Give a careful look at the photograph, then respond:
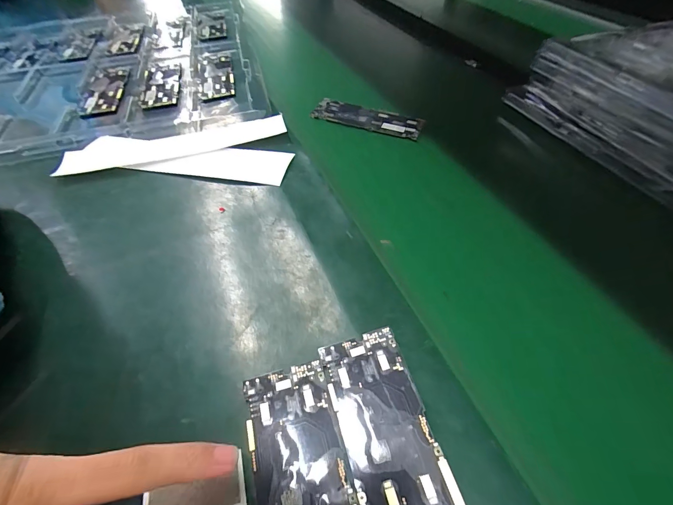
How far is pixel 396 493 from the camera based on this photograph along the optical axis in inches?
5.79

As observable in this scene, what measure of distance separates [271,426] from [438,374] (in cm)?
9.5

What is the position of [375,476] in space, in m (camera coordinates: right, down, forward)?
(0.018, 0.106, 0.152)

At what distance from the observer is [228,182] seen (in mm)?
290

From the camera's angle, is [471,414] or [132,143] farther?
[132,143]

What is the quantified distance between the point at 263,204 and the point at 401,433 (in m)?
0.20

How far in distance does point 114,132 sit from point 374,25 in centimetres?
53.3

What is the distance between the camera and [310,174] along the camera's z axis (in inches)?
11.49

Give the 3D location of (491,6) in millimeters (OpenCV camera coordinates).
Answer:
(275, -436, 567)

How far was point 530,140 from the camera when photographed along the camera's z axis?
340mm

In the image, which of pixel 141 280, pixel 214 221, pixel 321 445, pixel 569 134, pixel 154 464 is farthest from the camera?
pixel 569 134

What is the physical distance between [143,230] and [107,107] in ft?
0.71

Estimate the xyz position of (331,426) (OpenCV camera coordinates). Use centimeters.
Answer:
(-0.3, 9.0, 16.6)

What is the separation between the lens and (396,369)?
179 millimetres

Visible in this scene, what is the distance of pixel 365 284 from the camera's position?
0.715ft

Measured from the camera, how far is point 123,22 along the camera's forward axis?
20.64 inches

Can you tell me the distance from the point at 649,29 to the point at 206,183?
48.8 cm

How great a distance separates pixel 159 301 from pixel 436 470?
7.57 inches

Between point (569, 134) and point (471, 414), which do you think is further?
point (569, 134)

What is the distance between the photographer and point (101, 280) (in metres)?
0.23

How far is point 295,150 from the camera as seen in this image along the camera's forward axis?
1.017 ft

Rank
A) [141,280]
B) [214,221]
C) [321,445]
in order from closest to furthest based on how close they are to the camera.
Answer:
[321,445] → [141,280] → [214,221]

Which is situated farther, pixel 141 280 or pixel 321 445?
pixel 141 280
